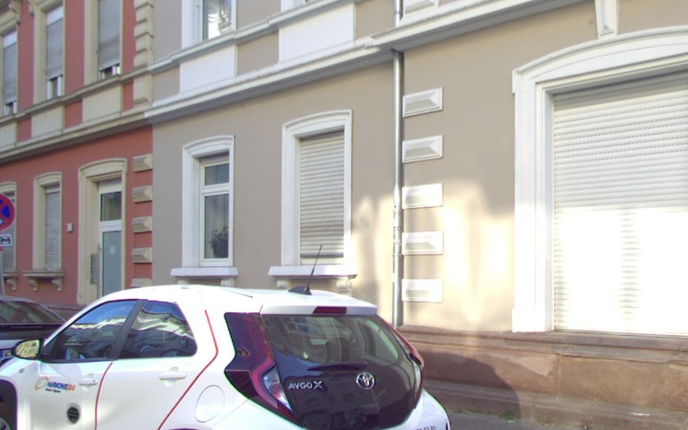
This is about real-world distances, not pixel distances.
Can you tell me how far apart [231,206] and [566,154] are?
633 cm

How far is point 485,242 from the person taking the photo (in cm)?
684

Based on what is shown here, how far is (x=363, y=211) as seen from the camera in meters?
8.28

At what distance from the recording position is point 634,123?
6.17 metres

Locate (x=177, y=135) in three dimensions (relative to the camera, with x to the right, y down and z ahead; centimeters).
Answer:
(-278, -128, 1109)

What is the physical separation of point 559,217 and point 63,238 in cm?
1062

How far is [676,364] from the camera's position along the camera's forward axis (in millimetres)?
5397

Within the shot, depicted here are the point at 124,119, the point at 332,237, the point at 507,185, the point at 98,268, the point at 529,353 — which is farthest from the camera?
the point at 98,268

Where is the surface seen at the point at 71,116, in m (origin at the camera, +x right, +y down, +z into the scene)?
(-5.60, -1.94, 13.77)

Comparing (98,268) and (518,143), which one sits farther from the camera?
(98,268)

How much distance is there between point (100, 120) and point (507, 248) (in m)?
8.96

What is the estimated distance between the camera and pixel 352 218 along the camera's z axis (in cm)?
838

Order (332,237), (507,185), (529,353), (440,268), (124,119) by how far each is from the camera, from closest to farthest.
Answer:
(529,353), (507,185), (440,268), (332,237), (124,119)

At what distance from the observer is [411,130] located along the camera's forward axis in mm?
7584

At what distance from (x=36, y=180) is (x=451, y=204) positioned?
10769 millimetres

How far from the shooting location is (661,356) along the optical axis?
5486 millimetres

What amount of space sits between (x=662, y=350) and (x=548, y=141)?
7.56ft

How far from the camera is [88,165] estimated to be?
12.9 meters

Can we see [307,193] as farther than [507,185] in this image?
Yes

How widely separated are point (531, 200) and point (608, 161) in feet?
2.72

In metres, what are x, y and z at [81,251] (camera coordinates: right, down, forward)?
(-5.20, 0.71, 13.06)

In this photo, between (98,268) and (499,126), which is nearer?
(499,126)

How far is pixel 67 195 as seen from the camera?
13525 mm
